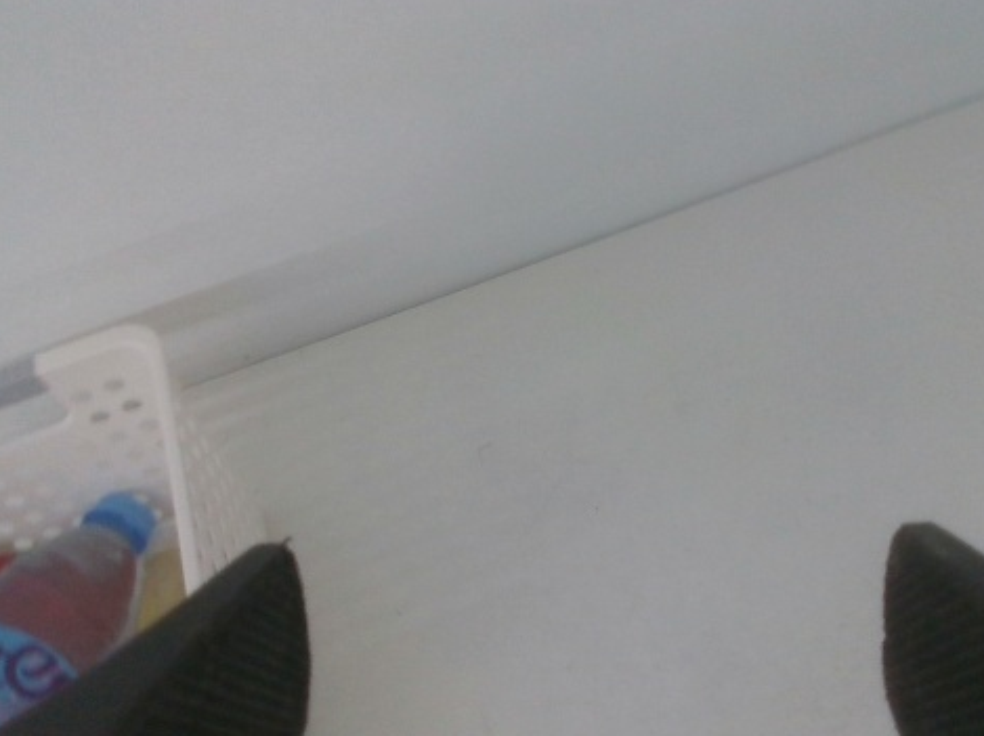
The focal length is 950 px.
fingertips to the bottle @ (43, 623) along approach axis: 23cm.
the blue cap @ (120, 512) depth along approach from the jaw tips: 32cm.
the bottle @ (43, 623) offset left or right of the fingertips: Left by 22cm.
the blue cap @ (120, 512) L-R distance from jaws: Left by 23cm.
